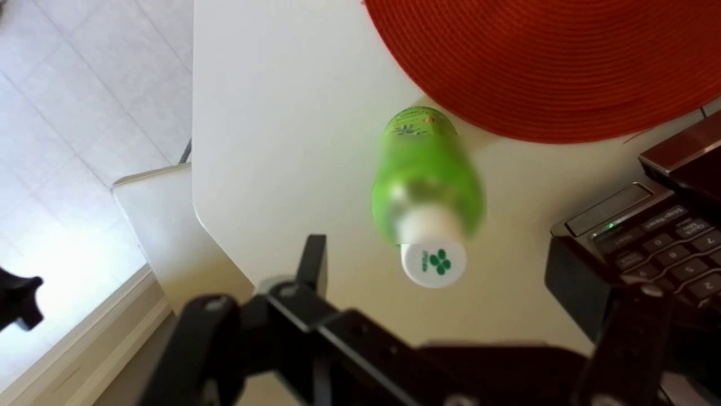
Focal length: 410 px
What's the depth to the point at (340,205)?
Roughly 414 mm
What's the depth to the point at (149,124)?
Roughly 1185 mm
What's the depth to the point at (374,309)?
Roughly 461 mm
